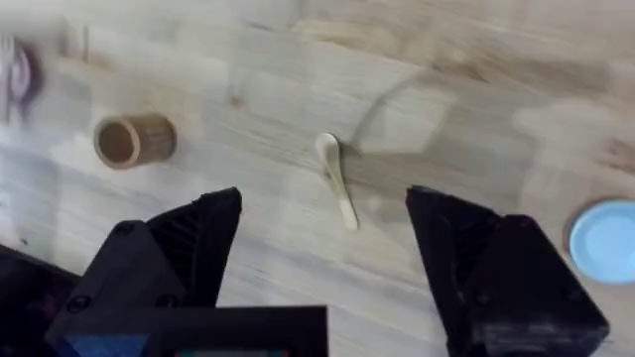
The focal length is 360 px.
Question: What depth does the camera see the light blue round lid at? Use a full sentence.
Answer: In this image, the depth of the light blue round lid is roughly 34.9 centimetres.

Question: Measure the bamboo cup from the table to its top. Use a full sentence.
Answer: In this pose, the height of the bamboo cup is 5.7 centimetres.

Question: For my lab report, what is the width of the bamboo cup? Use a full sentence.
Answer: From the image, the width of the bamboo cup is estimated at 5.1 centimetres.

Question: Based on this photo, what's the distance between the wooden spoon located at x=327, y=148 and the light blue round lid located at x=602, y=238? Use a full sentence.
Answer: Between the wooden spoon located at x=327, y=148 and the light blue round lid located at x=602, y=238, the distance is 28.2 centimetres.

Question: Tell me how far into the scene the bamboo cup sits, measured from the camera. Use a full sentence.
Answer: The depth of the bamboo cup is 40.0 centimetres.

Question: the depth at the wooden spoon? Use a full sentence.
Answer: The depth of the wooden spoon is 39.0 centimetres.

